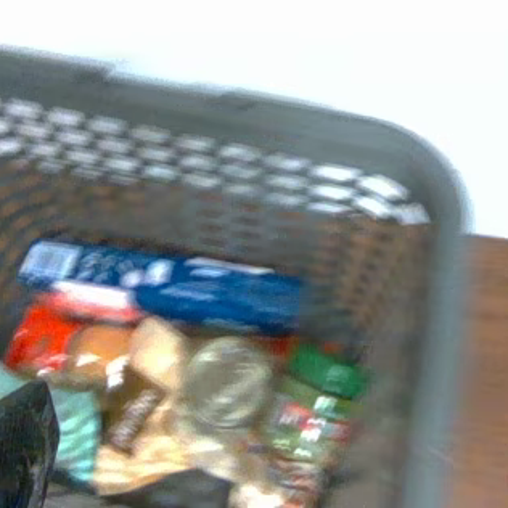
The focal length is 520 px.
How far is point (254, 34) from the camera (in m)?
0.437
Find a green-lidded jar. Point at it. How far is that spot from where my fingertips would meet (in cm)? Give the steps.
Where the fingertips would meet: at (293, 408), depth ≈ 9.5 cm
Green-lidded jar: at (322, 386), depth ≈ 41.9 cm
Forward = object depth - fingertip depth = 41.9 - 9.5 = 32.4 cm
Right of the fingertips ≈ 2.3 cm
Down from the fingertips ≈ 10.2 cm
Distance = √(forward² + right² + down²) = √(32.4² + 2.3² + 10.2²) = 34.0 cm
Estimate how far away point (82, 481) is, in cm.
44.0
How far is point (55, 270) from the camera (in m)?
0.485
